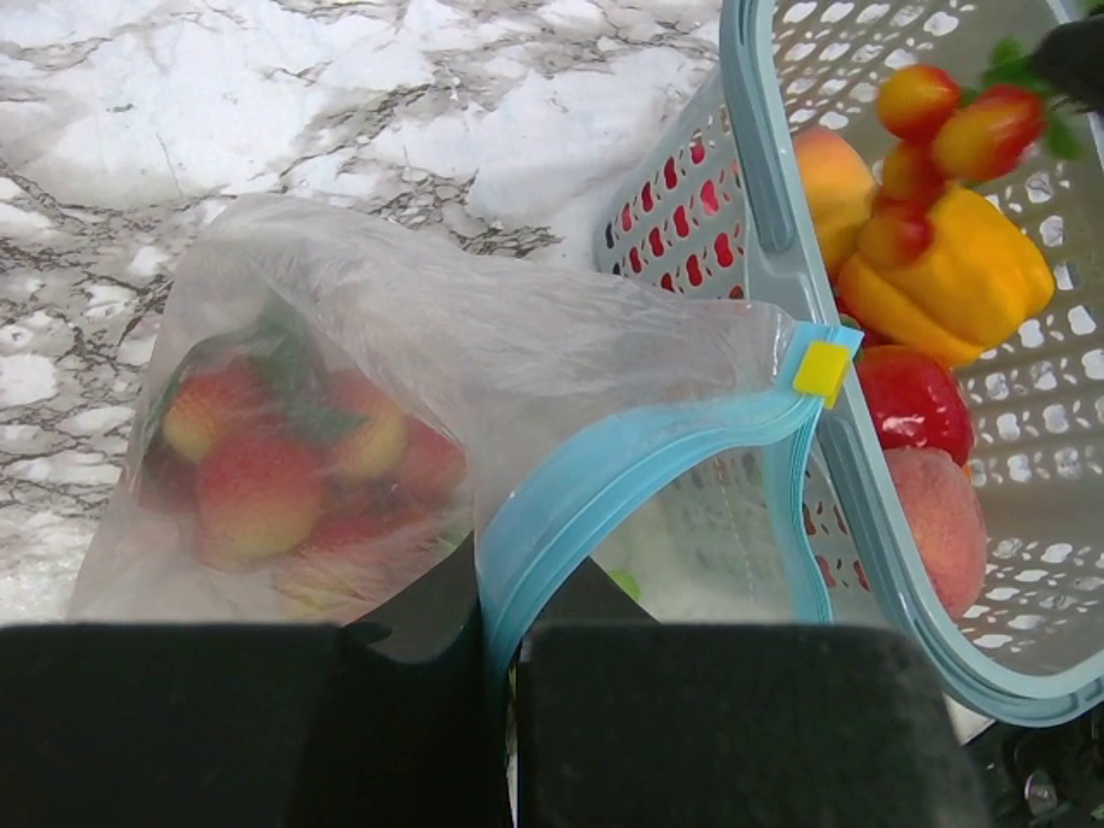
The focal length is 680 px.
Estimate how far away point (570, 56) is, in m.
0.400
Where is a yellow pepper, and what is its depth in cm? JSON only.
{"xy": [953, 302], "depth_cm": 30.5}
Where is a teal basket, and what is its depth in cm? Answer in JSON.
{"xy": [708, 219], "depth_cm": 27.1}
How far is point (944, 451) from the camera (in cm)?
29.8
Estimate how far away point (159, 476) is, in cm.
27.2
